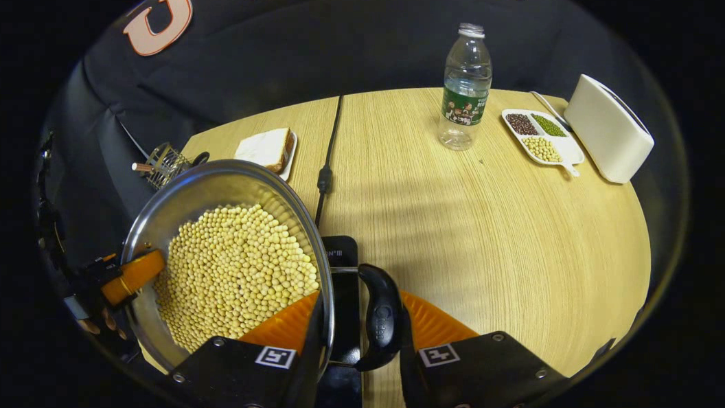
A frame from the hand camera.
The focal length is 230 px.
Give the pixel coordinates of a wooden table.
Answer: (x=497, y=234)
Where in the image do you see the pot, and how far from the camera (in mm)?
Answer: (x=189, y=200), 200 millimeters
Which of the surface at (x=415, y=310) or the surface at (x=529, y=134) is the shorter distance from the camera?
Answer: surface at (x=415, y=310)
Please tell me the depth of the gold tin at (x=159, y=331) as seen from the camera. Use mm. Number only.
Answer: Gold tin not found
